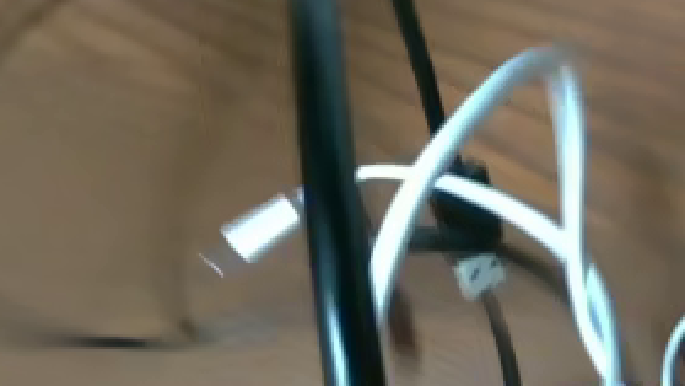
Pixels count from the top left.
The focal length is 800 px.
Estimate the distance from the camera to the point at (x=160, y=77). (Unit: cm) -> Approximately 37.1 centimeters.
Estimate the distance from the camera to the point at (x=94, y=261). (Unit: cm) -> Approximately 34.9 centimeters.
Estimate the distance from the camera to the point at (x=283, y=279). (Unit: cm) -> Approximately 31.0 centimeters.
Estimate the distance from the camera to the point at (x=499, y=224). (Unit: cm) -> Approximately 28.3 centimeters.
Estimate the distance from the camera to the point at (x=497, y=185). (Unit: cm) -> Approximately 29.0 centimeters.
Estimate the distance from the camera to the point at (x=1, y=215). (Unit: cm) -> Approximately 38.2 centimeters.
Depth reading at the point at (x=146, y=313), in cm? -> Approximately 32.9 centimeters.
